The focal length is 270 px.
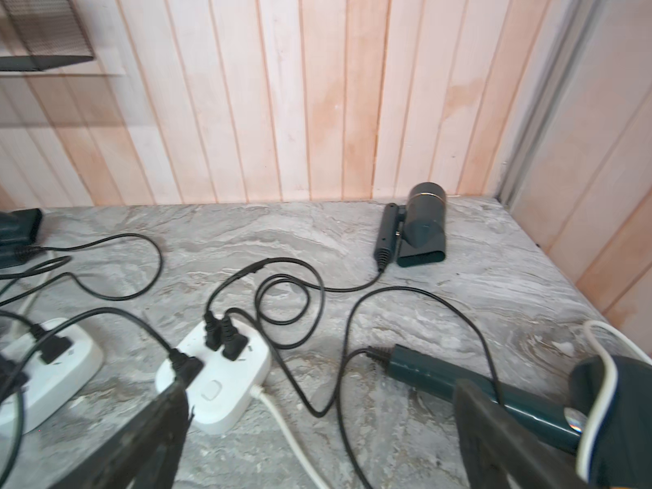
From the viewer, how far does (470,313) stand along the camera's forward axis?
37.3 cm

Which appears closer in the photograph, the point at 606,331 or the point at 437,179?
the point at 606,331

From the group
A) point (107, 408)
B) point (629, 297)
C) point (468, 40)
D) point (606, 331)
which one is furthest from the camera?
point (468, 40)

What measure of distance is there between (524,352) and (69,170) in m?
0.870

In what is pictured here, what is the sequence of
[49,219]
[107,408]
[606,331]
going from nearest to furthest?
[107,408]
[606,331]
[49,219]

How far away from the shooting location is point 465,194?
0.600m

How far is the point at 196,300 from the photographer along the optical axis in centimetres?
40.2

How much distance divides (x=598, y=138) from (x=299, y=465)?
58.0cm

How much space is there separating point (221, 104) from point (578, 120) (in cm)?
61.2

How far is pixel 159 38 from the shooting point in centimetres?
45.4

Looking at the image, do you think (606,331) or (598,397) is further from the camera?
(606,331)

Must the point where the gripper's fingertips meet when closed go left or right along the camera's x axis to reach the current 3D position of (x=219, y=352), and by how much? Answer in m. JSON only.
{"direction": "left", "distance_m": 0.120}

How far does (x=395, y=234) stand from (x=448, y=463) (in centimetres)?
28.5

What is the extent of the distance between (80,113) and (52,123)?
0.212ft

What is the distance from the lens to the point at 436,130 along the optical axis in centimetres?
52.5

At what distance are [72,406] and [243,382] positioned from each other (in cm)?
19.3

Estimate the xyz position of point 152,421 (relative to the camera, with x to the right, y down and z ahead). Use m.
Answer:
(-0.049, 0.046, 0.076)

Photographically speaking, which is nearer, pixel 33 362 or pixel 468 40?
pixel 33 362

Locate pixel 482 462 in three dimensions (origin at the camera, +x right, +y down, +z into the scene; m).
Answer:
(0.047, 0.060, 0.083)

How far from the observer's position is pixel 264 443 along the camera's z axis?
0.269 metres

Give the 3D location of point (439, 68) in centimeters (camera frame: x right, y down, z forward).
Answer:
(19.5, -28.3, 46.8)

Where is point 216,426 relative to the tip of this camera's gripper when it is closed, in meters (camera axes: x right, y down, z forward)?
(-0.106, 0.116, 0.171)

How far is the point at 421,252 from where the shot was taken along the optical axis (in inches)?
16.02

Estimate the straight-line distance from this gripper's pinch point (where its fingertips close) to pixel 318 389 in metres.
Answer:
0.233

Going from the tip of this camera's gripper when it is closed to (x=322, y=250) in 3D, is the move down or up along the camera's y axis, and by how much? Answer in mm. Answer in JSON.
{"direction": "up", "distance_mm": 40}

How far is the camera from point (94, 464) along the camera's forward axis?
6.3cm

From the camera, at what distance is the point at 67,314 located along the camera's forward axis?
38.7 cm
